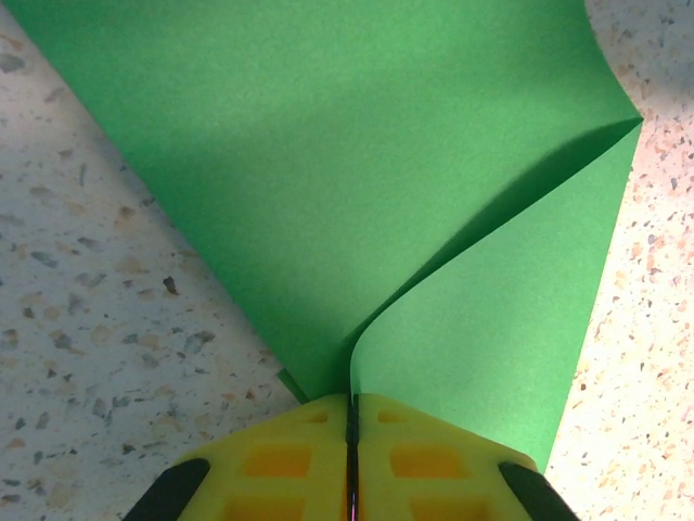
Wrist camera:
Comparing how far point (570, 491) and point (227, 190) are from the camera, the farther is point (570, 491).
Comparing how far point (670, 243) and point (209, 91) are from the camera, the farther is point (670, 243).
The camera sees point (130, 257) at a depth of 75 mm.
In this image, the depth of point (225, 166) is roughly 76 mm.
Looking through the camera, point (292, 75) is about 77 mm away.
